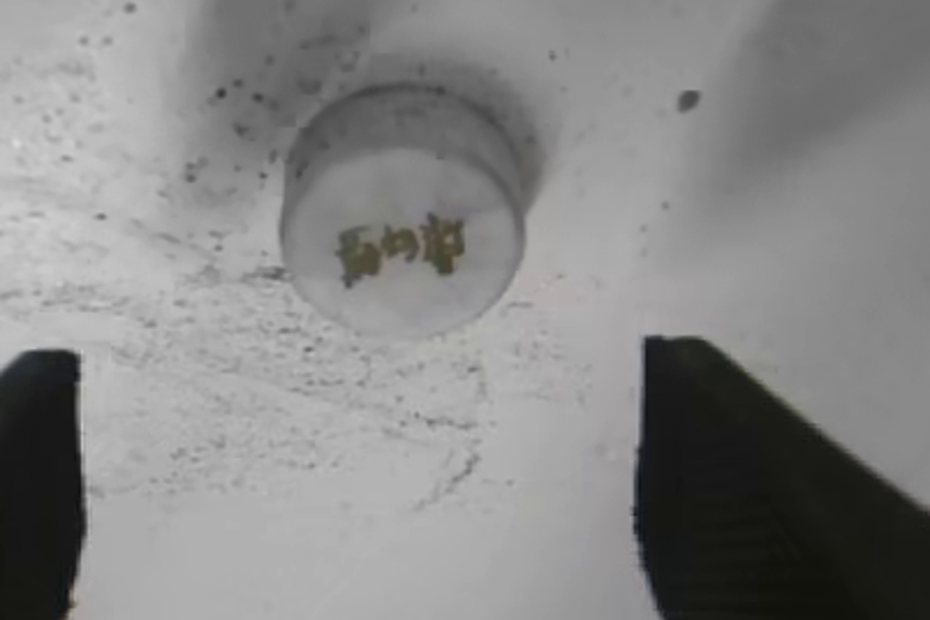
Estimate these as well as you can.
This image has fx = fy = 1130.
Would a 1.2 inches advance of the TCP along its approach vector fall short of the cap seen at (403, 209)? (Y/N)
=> N
